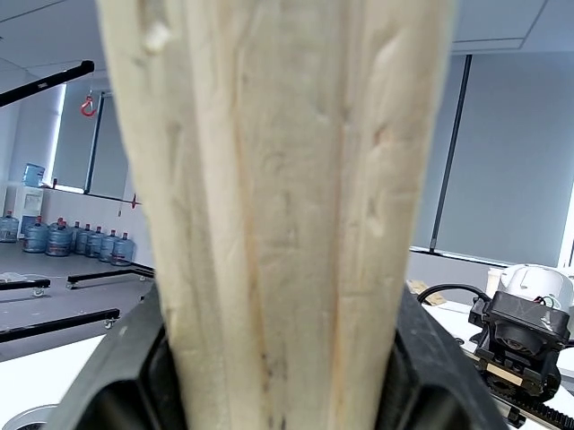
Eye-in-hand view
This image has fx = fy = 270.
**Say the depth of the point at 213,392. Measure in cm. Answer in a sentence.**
It's roughly 6.7cm from the lens.

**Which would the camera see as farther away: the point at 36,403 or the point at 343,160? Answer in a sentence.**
I'd go with the point at 36,403.

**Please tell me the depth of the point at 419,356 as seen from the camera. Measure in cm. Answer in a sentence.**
It's 6.2cm away.

